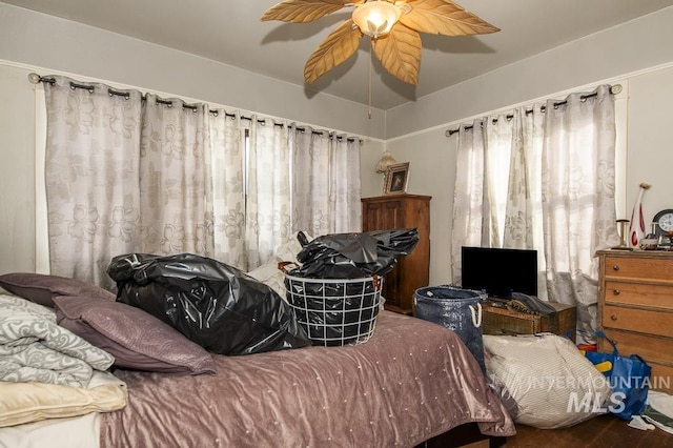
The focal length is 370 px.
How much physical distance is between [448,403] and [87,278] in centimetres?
278

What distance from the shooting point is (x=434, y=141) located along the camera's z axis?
14.1 feet

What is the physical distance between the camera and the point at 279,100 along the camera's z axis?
4.01 meters

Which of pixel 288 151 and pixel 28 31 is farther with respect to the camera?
pixel 288 151

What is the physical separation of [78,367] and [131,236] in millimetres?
2322

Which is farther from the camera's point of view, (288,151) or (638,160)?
(288,151)

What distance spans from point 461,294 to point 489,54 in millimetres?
2446

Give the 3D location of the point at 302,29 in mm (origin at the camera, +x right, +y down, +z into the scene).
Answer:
(-283, -1609, 3041)

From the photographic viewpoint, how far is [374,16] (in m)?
1.74

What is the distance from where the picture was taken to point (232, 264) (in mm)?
3582

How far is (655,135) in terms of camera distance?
2.70m

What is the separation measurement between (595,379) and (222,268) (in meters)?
2.30

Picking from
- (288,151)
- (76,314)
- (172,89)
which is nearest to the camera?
(76,314)

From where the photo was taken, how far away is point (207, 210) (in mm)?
3436

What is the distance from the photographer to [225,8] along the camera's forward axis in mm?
2721

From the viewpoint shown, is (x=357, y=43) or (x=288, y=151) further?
(x=288, y=151)

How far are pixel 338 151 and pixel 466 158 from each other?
144cm

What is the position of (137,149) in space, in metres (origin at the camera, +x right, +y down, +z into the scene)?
(-1.69, -0.63, 3.11)

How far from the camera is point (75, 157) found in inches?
113

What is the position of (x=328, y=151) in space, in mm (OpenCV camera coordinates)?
(-92, -842, 4285)

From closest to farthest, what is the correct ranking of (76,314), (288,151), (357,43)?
(76,314)
(357,43)
(288,151)

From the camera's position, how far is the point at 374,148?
484 centimetres

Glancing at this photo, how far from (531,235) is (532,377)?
61.6 inches
